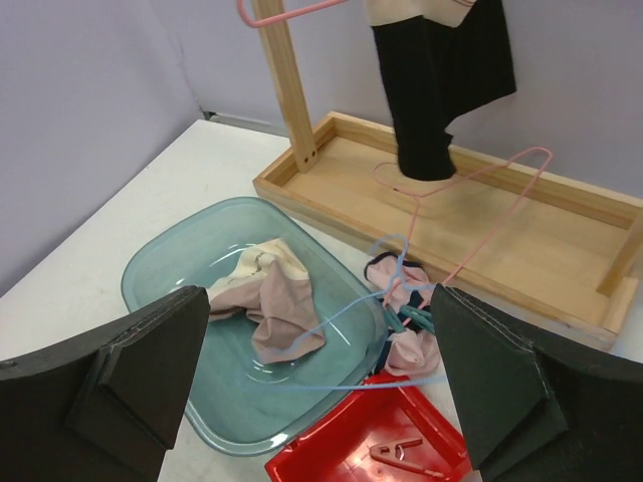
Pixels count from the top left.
> Horizontally in the frame, is the orange clothespin at (385, 452) to the right or left of the hand? Return JSON.
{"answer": "right"}
> So in this frame, is the teal clothespin at (420, 316) off to the left or the right of the gripper? Return JSON.
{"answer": "right"}
> Image-space vertical direction needed to move the teal clothespin at (420, 316) onto the orange clothespin at (385, 452): up or down? Return JSON.
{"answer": "down"}
